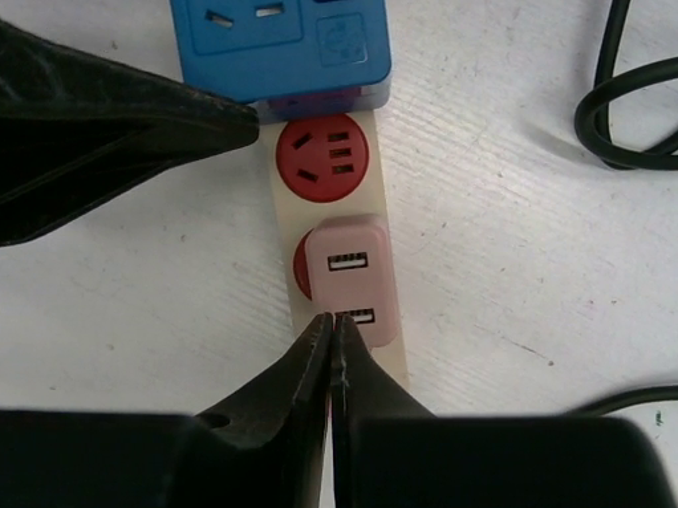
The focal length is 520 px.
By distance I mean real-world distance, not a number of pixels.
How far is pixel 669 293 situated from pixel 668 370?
39mm

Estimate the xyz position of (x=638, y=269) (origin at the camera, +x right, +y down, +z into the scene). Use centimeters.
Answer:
(14.1, 0.7, 23.8)

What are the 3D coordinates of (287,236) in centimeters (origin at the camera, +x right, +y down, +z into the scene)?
(-2.1, -0.7, 21.6)

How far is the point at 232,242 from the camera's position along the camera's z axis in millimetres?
245

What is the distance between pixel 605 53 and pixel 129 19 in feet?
0.664

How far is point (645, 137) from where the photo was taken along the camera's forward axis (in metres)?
0.229

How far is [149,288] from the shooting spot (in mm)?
250

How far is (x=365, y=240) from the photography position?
0.582ft

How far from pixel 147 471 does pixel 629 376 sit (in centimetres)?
26.7

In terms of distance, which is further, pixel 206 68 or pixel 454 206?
pixel 454 206

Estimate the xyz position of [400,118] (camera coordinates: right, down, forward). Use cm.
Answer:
(2.7, -6.0, 23.3)

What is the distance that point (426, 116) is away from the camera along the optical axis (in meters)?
0.233

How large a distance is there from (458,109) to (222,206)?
0.379 ft

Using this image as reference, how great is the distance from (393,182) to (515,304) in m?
0.082

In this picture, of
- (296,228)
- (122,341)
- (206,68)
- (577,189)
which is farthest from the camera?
(122,341)

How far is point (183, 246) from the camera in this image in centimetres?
24.6

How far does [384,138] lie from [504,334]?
0.357 feet

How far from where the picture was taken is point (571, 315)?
9.55 inches

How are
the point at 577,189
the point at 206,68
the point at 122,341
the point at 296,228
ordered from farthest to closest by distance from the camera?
the point at 122,341, the point at 577,189, the point at 296,228, the point at 206,68

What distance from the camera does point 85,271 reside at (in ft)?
0.821

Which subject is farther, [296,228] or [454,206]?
[454,206]

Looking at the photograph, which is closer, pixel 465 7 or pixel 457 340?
pixel 465 7

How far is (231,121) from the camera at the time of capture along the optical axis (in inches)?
5.72
